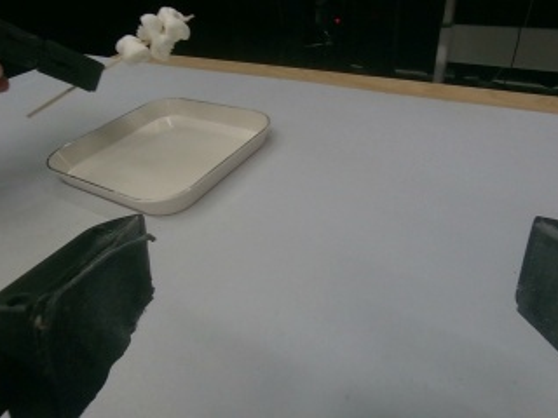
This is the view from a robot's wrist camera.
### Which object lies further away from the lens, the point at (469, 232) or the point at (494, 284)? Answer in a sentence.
Seen from the camera, of the point at (469, 232) and the point at (494, 284) the further one is the point at (469, 232).

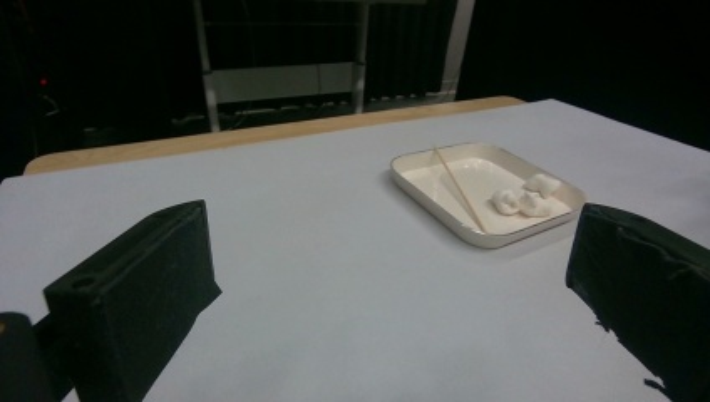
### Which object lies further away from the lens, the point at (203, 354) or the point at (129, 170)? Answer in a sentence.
Seen from the camera, of the point at (203, 354) and the point at (129, 170) the further one is the point at (129, 170).

